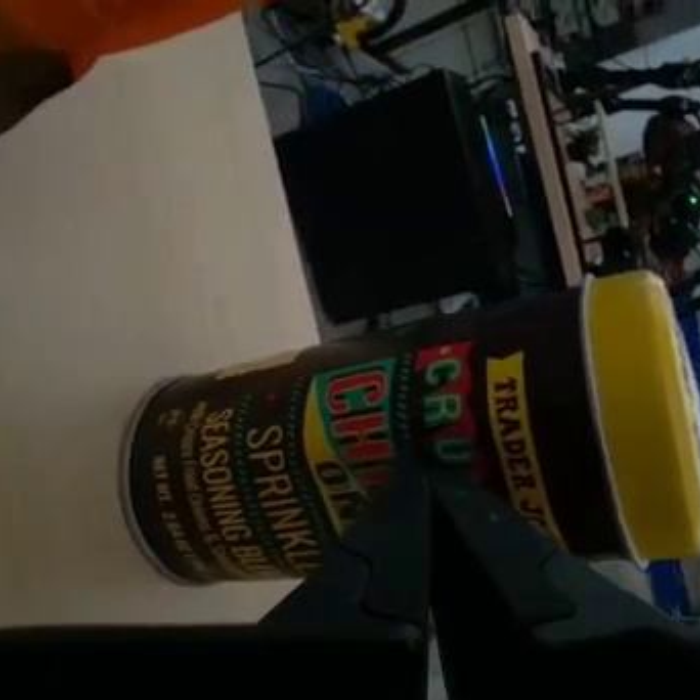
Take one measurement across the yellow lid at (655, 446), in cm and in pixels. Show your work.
Real size: about 4.6 cm
Edges: (620, 275), (679, 557)
Size in the image = sqrt((679 - 620)^2 + (557 - 275)^2) = 288 px
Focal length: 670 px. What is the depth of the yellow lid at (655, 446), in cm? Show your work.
Depth = focal length * real size / size in the image = 670 * 4.6 / 288 = 10.7 cm
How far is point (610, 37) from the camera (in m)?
3.091
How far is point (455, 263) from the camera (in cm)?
139.0
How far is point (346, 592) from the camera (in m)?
0.063
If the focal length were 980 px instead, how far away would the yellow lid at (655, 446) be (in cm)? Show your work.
Depth = focal length * real size / size in the image = 980 * 4.6 / 288 = 15.7 cm
